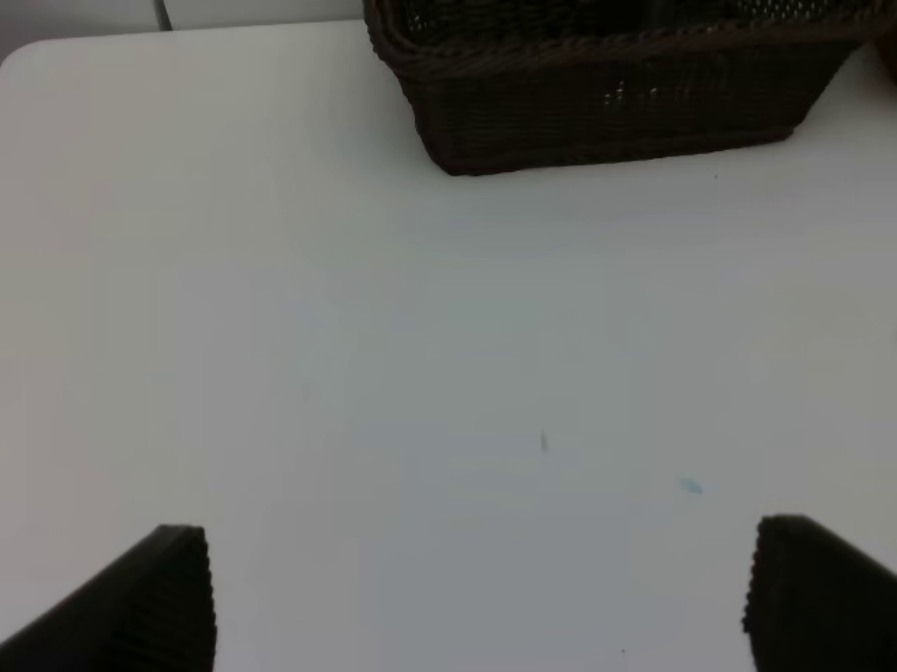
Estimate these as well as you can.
Relative to the gripper, where exactly is the dark basket @ (515, 84): left/right, above/below, ahead/behind (inches)? Format: JSON Count left and down and forward as positive.
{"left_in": -1.2, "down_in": -0.9, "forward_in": 15.1}
